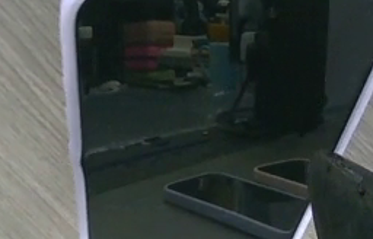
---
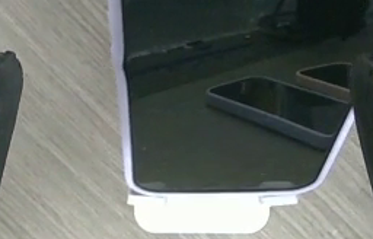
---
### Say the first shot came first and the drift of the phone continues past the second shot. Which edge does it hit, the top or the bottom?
The top.

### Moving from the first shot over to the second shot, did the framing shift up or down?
Down.

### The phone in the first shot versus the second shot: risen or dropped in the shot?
Dropped.

